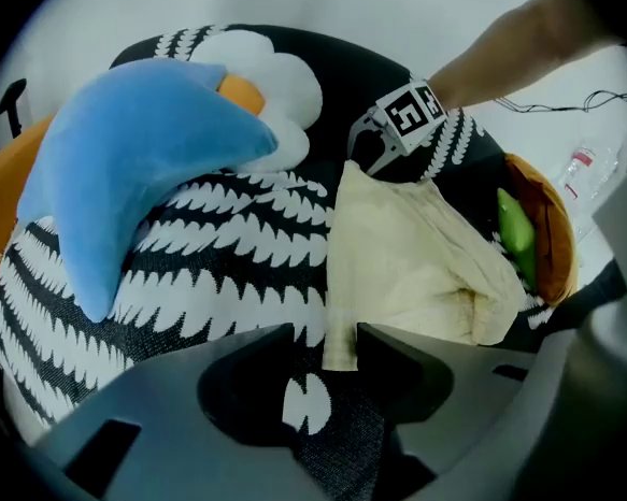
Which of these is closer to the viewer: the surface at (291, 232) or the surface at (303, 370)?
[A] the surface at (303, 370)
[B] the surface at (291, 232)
A
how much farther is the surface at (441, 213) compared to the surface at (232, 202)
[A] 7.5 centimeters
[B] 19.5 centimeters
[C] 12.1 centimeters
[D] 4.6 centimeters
C
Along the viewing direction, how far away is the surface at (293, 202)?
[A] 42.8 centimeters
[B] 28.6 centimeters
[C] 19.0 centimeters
C
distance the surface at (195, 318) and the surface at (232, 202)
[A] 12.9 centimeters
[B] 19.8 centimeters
A
